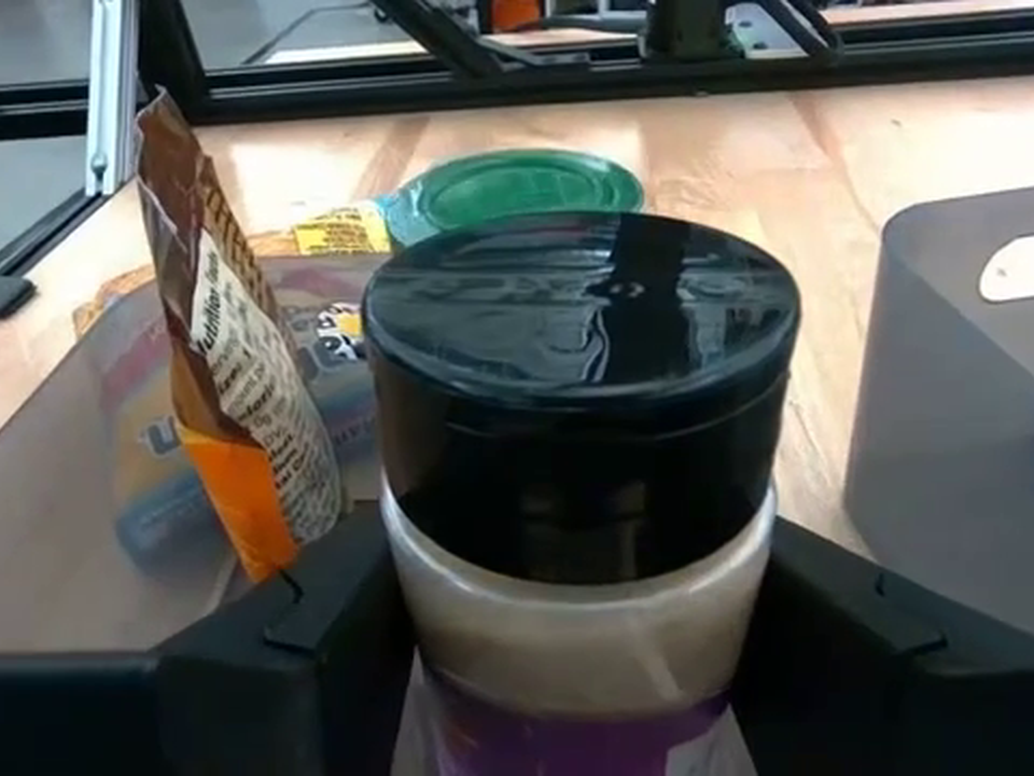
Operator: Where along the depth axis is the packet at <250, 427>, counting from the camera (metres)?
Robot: 0.116m, roughly.
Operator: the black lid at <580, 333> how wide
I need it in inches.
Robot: It measures about 1.5in.
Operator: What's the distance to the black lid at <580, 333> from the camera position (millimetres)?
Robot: Roughly 64mm.
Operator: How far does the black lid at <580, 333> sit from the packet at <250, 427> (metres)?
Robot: The distance is about 0.071m.
